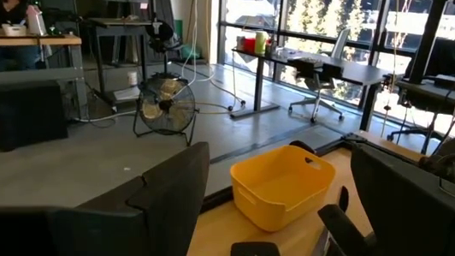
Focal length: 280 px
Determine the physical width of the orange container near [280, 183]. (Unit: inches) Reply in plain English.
The width across the orange container near [280, 183] works out to 8.8 in.
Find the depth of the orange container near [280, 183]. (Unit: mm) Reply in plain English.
From the viewpoint of this photo, the orange container near [280, 183] is 650 mm away.
